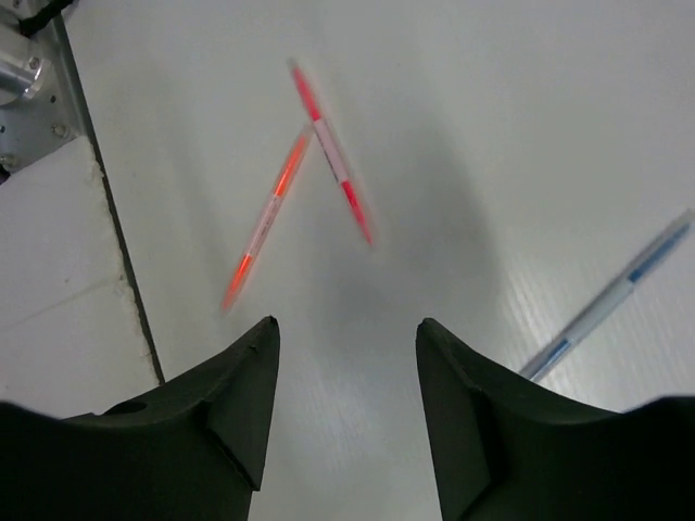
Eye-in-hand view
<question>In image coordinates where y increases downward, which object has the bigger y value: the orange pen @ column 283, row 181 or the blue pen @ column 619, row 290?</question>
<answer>the blue pen</answer>
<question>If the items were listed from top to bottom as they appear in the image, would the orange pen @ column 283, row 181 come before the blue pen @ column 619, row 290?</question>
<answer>yes</answer>
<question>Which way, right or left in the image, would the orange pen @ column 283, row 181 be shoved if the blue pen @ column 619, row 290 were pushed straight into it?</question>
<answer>left</answer>
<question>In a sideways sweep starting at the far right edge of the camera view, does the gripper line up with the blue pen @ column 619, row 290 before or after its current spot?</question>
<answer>before</answer>
